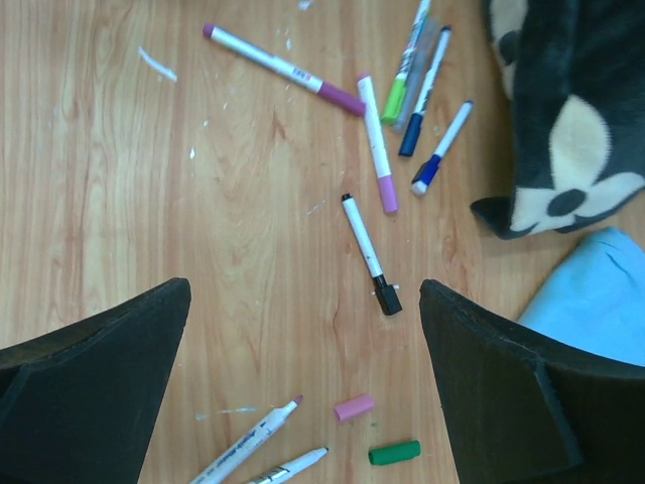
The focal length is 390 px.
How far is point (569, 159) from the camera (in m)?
0.290
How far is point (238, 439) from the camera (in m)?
0.279
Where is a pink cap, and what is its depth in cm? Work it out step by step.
Location: (353, 408)
Edge pixels: (335, 415), (373, 400)
Span in pixels = √((373 − 335)² + (415 − 400)²) = 41 px
Physical span ≈ 3.2 cm
Distance from the camera = focal length × physical span / span in pixels = 390 × 3.2 / 41 = 30.4 cm
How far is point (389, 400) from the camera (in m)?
0.318
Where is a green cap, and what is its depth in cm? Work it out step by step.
Location: (393, 452)
Edge pixels: (369, 459), (421, 447)
Span in pixels = √((421 − 369)² + (459 − 447)²) = 53 px
Physical span ≈ 4.4 cm
Distance from the camera = focal length × physical span / span in pixels = 390 × 4.4 / 53 = 32.4 cm
